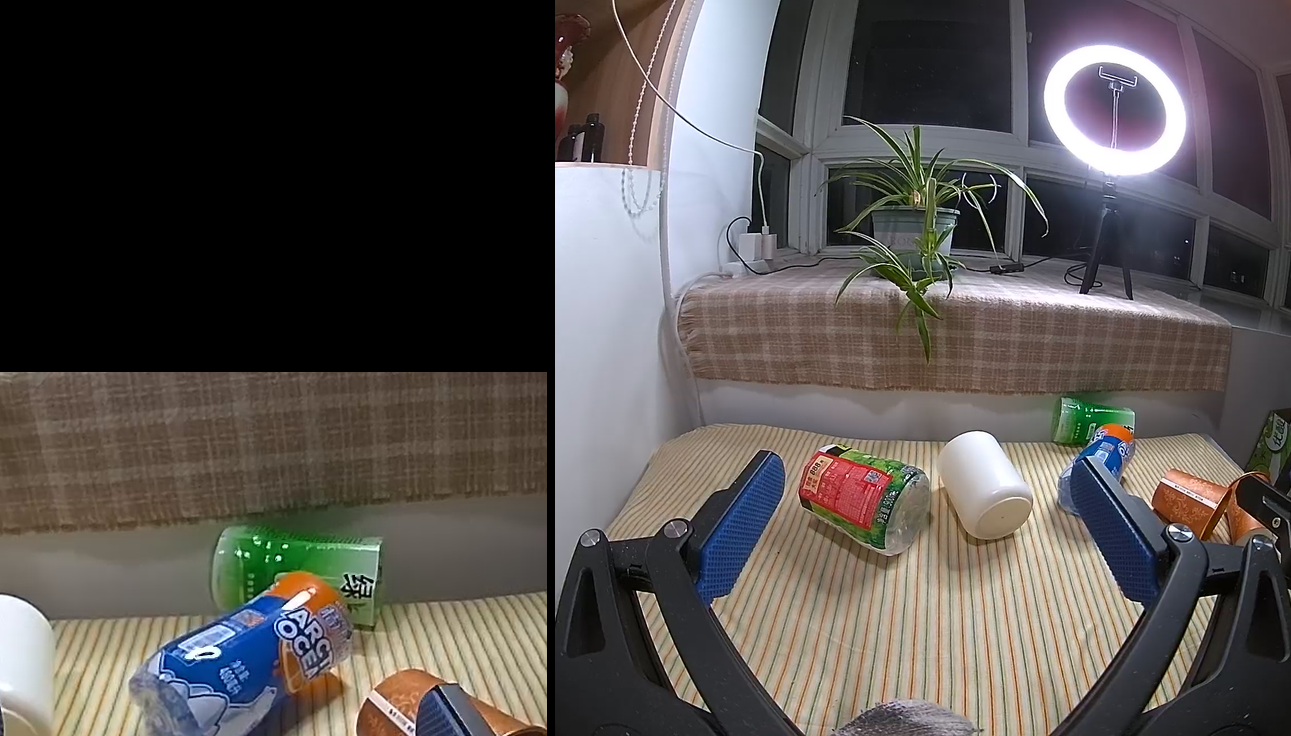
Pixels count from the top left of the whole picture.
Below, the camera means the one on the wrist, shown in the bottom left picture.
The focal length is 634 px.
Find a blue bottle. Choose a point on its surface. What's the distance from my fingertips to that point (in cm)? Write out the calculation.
Where the fingertips would meet: at (215, 698), depth ≈ 12.9 cm
Blue bottle: at (241, 671), depth ≈ 31.4 cm
Forward = object depth − fingertip depth = 31.4 − 12.9 = 18.5 cm
Right of the fingertips ≈ 1.5 cm
Down from the fingertips ≈ 3.8 cm
Straight-line distance = √(forward² + right² + down²) = √(18.5² + 1.5² + 3.8²) = 18.9 cm
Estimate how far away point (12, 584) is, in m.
0.51
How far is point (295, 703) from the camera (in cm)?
36.5
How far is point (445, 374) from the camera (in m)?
0.42
